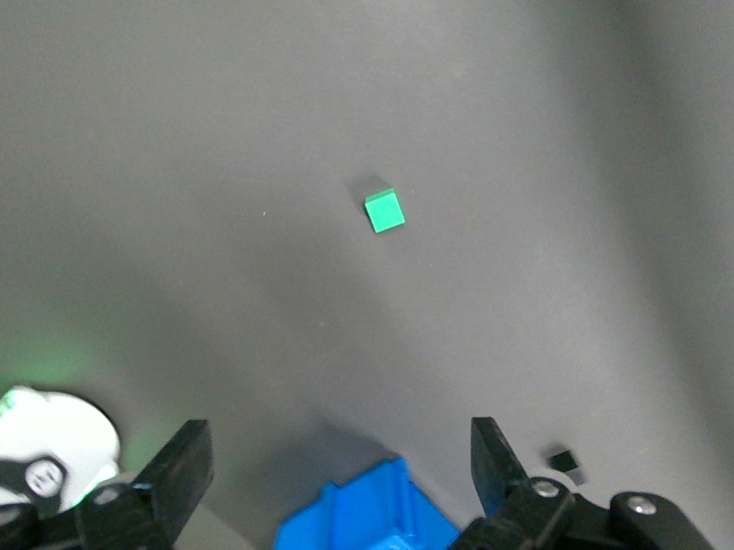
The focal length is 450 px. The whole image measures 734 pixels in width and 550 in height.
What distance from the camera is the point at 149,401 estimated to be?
0.625 meters

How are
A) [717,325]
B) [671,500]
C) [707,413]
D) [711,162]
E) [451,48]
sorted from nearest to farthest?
1. [451,48]
2. [711,162]
3. [717,325]
4. [707,413]
5. [671,500]

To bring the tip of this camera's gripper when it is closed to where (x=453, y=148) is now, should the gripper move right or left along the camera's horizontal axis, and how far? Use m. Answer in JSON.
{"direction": "right", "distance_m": 0.105}

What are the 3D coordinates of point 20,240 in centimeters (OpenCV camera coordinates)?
(-43.0, -4.9, 54.0)

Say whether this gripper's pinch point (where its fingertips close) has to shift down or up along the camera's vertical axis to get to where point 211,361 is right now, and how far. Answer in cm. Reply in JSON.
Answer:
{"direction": "down", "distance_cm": 4.9}

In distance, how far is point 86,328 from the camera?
0.584 metres

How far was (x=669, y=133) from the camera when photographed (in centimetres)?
49.8

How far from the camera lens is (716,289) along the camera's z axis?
0.567 meters

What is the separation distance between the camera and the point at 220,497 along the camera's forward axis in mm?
691

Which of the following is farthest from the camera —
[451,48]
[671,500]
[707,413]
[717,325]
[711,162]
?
[671,500]

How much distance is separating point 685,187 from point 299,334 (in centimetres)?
50.4

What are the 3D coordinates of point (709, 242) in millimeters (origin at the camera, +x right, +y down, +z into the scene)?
(419, -47, 544)

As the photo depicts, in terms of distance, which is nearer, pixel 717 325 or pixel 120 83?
pixel 120 83

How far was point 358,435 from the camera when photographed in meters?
0.649

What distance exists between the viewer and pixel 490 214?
53.3 centimetres

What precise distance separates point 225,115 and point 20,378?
18.51 inches

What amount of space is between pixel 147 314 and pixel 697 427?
0.793 metres

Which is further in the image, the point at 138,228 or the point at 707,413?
the point at 707,413

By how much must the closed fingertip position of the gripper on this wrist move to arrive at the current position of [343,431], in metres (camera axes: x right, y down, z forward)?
(-0.029, 0.158, 0.481)

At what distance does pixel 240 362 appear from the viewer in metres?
0.604

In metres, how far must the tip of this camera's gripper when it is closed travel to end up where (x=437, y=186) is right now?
0.405

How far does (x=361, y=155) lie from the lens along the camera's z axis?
0.508 meters

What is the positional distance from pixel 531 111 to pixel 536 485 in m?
0.472

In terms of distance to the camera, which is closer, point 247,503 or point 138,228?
point 138,228

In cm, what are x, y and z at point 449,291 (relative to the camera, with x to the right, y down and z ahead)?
(10.0, 1.5, 56.7)

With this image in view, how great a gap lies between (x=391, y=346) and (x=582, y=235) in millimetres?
277

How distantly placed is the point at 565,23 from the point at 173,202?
47.6 cm
